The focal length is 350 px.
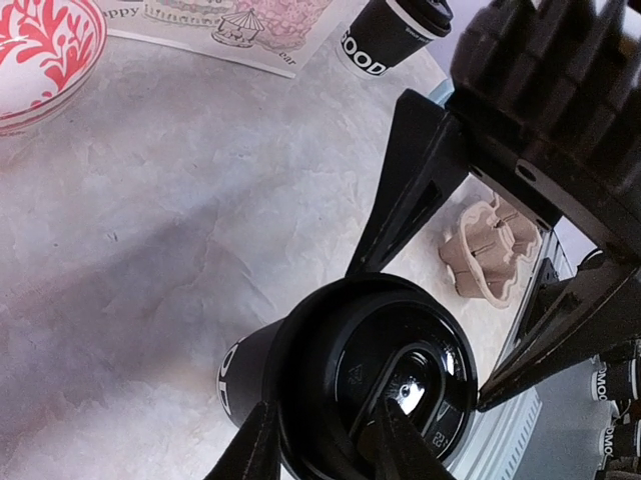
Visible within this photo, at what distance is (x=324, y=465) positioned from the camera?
0.289 feet

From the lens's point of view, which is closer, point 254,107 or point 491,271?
point 254,107

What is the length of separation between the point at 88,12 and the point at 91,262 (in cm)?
15.5

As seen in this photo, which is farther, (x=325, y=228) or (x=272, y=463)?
(x=325, y=228)

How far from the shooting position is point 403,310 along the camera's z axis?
115 mm

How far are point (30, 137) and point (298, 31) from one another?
0.698ft

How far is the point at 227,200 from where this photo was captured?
9.16 inches

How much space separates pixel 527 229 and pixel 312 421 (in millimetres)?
441

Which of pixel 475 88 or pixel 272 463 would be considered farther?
pixel 475 88

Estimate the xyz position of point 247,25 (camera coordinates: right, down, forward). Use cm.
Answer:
(-5.7, -16.6, 23.4)

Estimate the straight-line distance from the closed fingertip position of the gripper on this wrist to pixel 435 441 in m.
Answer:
0.045

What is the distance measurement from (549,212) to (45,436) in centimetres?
26.3

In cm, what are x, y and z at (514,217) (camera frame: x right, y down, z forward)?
(26.2, -3.1, 43.2)

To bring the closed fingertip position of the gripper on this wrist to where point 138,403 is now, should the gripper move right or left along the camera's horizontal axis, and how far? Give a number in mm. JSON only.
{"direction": "left", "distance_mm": 101}

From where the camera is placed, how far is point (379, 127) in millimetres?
356

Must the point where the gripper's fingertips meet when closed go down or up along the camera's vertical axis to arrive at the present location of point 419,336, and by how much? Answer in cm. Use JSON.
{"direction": "up", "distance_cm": 1.8}

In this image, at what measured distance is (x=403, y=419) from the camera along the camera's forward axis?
0.257 feet

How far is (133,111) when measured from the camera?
21.0 cm

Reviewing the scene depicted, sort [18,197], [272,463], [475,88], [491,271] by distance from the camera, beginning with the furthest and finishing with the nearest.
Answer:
[491,271]
[18,197]
[475,88]
[272,463]

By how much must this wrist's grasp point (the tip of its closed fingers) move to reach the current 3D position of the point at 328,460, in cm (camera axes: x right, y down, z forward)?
(0.1, 1.2, -0.7)

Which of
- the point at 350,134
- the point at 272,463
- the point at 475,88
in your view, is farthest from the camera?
the point at 350,134

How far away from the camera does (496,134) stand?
10.6cm

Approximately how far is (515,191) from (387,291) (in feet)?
0.230

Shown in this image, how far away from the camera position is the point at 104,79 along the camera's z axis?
203 mm

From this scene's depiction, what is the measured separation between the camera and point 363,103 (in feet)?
1.168

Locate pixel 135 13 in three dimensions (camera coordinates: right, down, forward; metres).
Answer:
(-0.136, -0.167, 0.197)

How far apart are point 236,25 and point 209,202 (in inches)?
5.55
